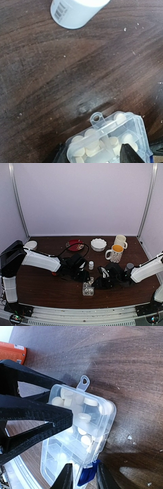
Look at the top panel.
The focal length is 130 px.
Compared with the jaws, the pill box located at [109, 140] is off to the right.
